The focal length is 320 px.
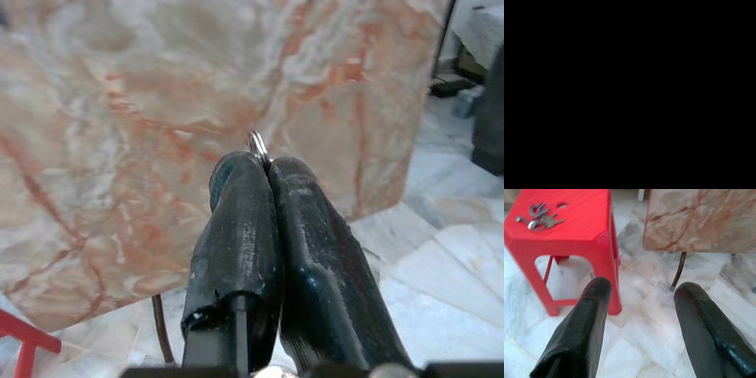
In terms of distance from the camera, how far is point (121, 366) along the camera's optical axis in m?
0.83

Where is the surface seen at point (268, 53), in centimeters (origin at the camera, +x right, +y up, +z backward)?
(3.2, 20.2, -49.1)

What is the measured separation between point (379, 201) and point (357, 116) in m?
0.27

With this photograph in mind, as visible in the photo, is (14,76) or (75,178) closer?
(14,76)

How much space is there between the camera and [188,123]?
1.655 ft

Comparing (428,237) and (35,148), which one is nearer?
(35,148)

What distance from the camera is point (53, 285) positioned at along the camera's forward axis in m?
0.58

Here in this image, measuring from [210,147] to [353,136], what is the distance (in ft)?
0.98

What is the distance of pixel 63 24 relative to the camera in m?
0.39

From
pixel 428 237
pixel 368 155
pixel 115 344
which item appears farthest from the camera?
pixel 428 237

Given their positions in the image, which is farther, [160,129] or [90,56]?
[160,129]

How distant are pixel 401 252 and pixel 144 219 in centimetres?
85.3

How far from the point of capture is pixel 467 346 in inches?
31.46

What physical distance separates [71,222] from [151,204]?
0.432 feet

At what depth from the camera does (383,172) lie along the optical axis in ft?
2.40

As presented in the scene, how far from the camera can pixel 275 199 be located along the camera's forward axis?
0.07 metres

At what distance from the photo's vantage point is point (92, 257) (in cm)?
57.8

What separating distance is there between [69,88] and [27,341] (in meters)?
0.69

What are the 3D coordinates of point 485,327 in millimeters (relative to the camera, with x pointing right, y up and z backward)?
(639, -392, -830)

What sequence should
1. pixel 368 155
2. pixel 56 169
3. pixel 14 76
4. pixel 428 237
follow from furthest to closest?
pixel 428 237 > pixel 368 155 > pixel 56 169 > pixel 14 76

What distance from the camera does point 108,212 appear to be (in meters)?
0.54

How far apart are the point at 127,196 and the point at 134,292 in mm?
243

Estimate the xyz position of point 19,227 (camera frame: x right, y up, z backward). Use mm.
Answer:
(-367, -72, -502)
